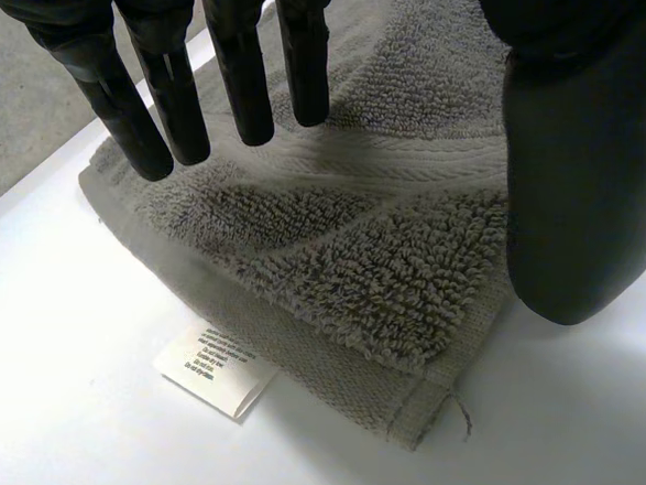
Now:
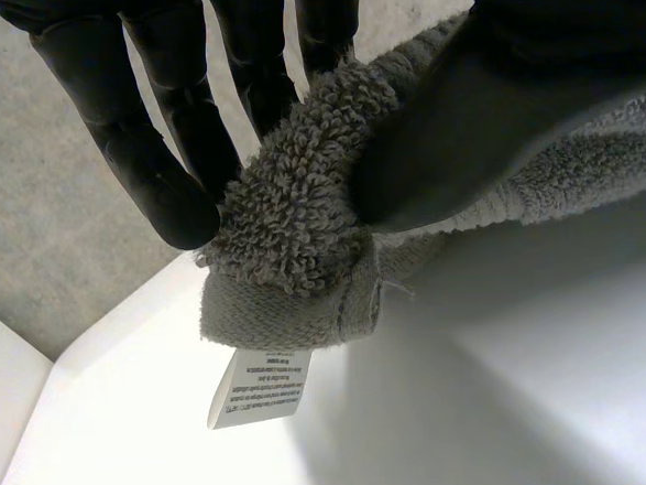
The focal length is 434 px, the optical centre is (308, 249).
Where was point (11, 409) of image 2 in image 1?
out of view
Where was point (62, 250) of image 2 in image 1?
out of view
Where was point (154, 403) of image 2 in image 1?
out of view
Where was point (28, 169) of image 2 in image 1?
out of view
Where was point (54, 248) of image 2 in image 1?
out of view
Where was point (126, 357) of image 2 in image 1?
out of view
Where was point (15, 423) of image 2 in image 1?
out of view
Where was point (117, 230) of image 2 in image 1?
out of view
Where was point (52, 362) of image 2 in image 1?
out of view
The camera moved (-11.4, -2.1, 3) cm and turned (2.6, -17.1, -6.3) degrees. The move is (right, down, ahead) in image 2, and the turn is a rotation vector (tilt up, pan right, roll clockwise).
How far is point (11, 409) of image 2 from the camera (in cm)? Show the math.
Match in image 1: out of view, so can't triangulate
Depth: about 50.8 cm
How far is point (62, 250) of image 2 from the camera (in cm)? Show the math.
Match in image 1: out of view, so can't triangulate
Depth: about 61.8 cm
